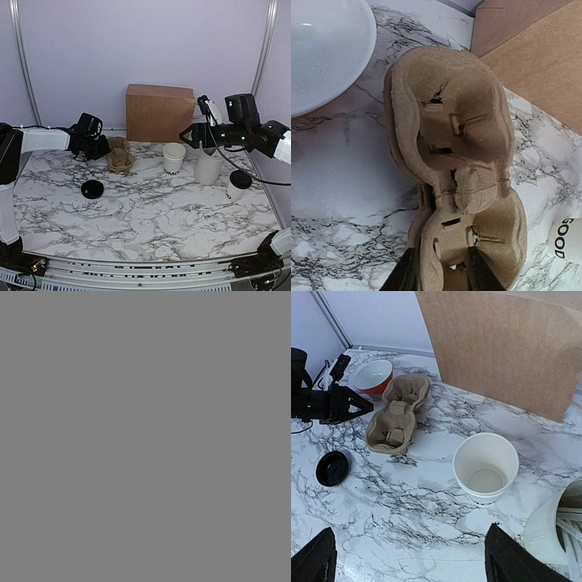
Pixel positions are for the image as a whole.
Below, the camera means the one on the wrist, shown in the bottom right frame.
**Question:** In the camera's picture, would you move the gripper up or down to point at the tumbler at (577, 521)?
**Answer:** Down.

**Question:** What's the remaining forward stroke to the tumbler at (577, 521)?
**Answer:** Approximately 6.7 centimetres.

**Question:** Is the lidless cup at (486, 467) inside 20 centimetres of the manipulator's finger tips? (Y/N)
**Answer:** N.

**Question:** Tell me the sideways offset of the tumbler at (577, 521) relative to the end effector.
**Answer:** Right by 22.7 centimetres.

